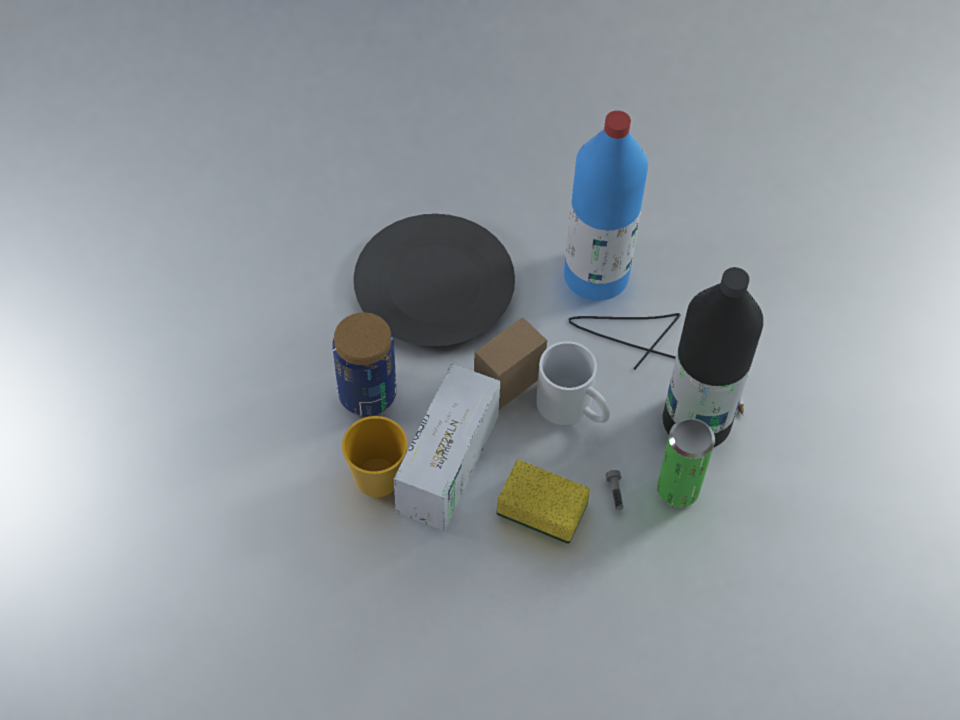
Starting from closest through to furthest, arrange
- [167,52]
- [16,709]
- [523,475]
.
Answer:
[16,709] < [523,475] < [167,52]

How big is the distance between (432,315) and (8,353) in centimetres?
54.8

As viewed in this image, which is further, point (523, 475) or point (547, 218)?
point (547, 218)

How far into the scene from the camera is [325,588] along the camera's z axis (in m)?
1.83

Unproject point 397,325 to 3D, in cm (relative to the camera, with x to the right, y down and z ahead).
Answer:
(-10.7, -4.5, 201.0)

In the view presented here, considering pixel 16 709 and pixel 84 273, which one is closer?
pixel 16 709

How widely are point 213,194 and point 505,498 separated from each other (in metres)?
0.63

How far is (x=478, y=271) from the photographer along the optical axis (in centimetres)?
206.8

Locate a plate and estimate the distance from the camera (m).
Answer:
[435,279], 2.060 m

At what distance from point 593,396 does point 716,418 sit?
0.15 m

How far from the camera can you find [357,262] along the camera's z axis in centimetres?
205.6

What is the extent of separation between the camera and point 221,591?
1.82 metres

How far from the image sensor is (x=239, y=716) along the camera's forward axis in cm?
174.3

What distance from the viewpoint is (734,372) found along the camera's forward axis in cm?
178.2

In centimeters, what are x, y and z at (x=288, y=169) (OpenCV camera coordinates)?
(-26.7, -26.6, 216.0)

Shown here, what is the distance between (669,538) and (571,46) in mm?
806

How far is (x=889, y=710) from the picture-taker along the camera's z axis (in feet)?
5.77

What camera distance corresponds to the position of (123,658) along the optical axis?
1777mm
